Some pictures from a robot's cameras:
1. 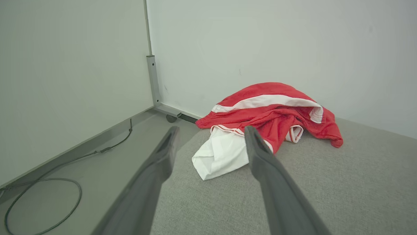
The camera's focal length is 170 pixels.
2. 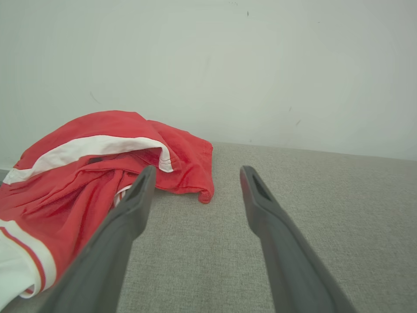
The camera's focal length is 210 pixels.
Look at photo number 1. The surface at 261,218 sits 21.1 cm from the camera.
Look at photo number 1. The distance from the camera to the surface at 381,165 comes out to 26.8 cm.
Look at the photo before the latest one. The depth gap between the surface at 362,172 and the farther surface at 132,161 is 43.2 cm.
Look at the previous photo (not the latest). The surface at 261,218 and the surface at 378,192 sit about 18.1 cm from each other.
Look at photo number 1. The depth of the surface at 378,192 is 22.8 cm.
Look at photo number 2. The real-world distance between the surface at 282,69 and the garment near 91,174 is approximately 47.2 cm.
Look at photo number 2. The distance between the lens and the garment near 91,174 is 22.1 cm.
